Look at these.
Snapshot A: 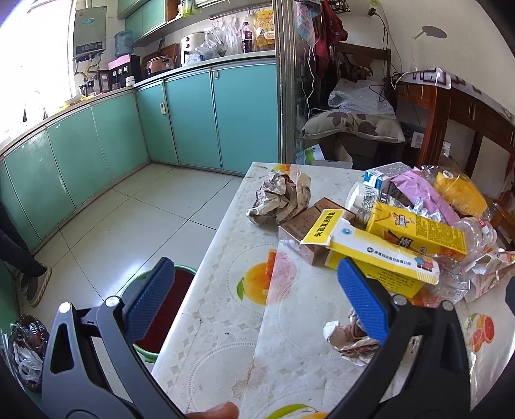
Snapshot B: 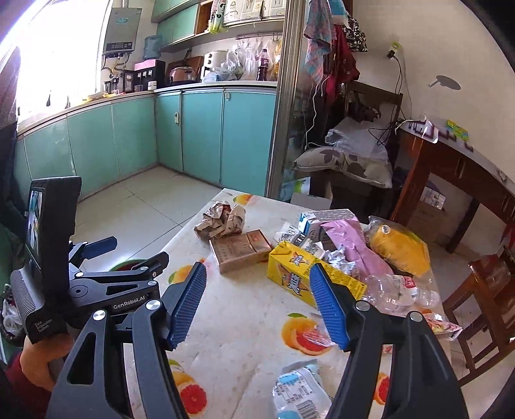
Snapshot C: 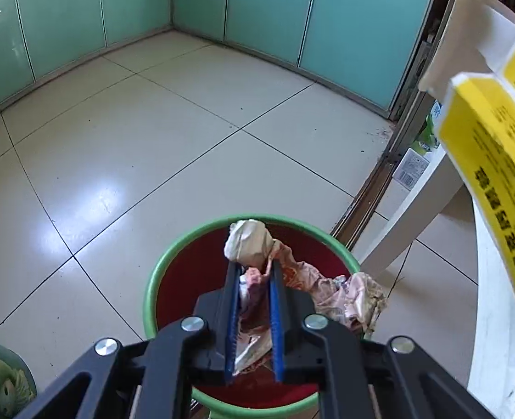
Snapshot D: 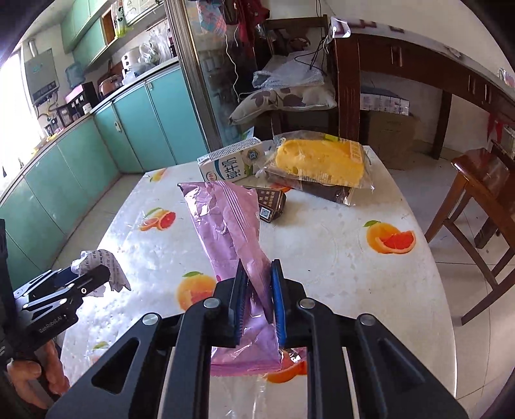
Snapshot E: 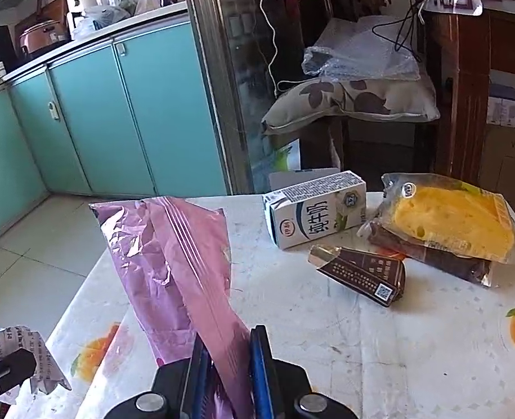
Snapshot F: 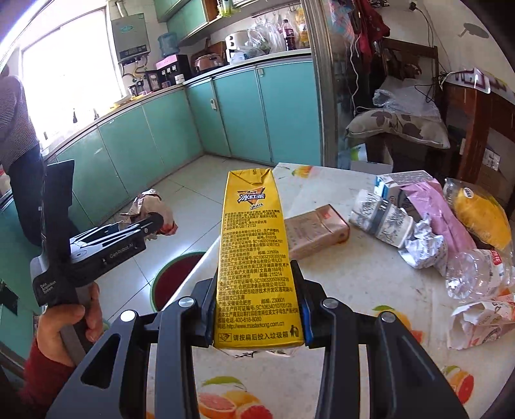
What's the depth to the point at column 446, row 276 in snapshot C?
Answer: That's 603 mm.
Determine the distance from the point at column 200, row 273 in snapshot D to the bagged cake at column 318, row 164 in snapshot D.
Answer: Around 199 mm.
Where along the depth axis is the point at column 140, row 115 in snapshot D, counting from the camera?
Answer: I'd estimate 1034 mm.
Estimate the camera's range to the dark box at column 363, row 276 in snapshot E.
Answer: I'd say 289 mm.
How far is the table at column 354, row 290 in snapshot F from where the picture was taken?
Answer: About 190 mm.
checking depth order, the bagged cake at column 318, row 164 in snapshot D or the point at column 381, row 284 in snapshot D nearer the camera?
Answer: The point at column 381, row 284 in snapshot D is nearer.
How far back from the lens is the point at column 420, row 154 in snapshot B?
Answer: Depth: 408 mm.
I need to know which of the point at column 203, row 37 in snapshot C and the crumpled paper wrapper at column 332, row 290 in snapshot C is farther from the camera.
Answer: Farther: the point at column 203, row 37 in snapshot C
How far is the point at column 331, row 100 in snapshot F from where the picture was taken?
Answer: I'd say 597 mm.
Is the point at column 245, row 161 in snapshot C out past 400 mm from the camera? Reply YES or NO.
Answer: YES.
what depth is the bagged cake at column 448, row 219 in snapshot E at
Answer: 282 mm from the camera.
